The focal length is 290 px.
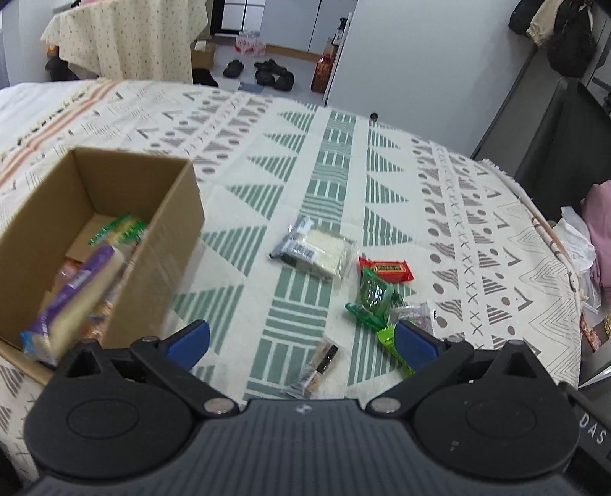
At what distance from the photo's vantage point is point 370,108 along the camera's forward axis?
1.372 metres

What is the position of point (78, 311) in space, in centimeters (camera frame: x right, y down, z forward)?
(-16.2, 4.2, 15.5)

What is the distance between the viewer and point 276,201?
0.341 m

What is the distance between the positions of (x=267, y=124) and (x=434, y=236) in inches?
13.11

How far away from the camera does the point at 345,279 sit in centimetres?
28.8

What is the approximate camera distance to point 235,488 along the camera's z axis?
0.035m

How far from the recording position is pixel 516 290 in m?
0.327

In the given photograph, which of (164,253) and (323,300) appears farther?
(323,300)

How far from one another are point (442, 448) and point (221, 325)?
0.706ft

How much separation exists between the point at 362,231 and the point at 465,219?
7.96 inches

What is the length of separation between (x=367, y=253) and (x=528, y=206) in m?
0.444

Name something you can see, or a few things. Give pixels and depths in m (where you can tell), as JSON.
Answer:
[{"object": "box", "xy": [96, 244]}, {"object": "thin bar", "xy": [319, 368], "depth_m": 0.208}, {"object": "white wafer pack", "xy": [319, 250], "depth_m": 0.281}, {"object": "red bar", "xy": [387, 268], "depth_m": 0.293}]

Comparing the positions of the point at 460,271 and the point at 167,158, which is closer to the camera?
the point at 167,158

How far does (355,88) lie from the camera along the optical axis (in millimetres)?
1310

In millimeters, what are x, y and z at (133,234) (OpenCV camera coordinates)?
(-157, -19, 229)

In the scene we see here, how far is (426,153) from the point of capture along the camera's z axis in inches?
19.70

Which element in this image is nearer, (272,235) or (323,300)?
(323,300)

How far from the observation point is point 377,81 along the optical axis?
48.82 inches
